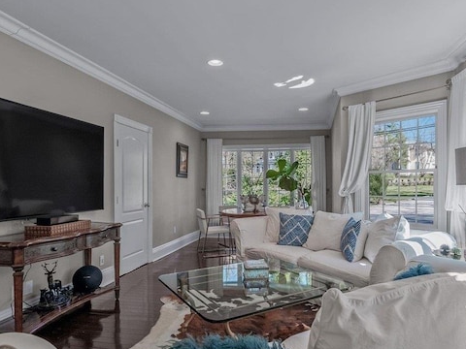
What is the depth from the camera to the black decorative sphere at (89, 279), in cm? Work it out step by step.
Edge pixels: (72, 279), (102, 279)
Physical size parallel to the image plane ≈ 28.6 cm
Apparent size = 102 - 72 = 30 px
Focal length ≈ 330 px
Depth = focal length × physical size / apparent size = 330 × 28.6 / 30 = 314.6 cm
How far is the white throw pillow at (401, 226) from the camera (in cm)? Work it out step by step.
Edge pixels: (381, 213), (409, 237)
Physical size parallel to the image plane ≈ 34.8 cm
Apparent size = √((409 - 381)² + (237 - 213)²) = 37 px
Depth = focal length × physical size / apparent size = 330 × 34.8 / 37 = 310.4 cm
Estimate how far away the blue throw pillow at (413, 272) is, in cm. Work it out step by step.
Edge pixels: (393, 279), (433, 271)
Physical size parallel to the image plane ≈ 16.4 cm
Apparent size = √((433 - 393)² + (279 - 271)²) = 41 px
Depth = focal length × physical size / apparent size = 330 × 16.4 / 41 = 132.0 cm
